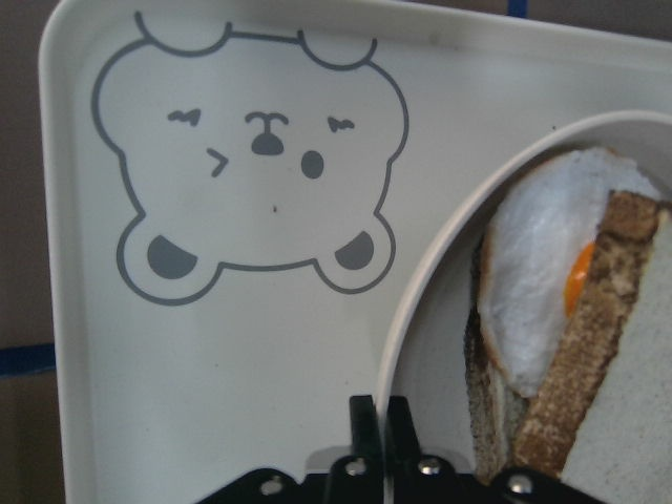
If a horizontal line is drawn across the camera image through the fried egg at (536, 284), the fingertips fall below it.
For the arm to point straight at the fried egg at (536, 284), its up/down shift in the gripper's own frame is 4.7 cm up.
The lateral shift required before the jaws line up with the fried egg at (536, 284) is 5.2 cm right.
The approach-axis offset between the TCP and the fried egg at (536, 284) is 0.5 cm.
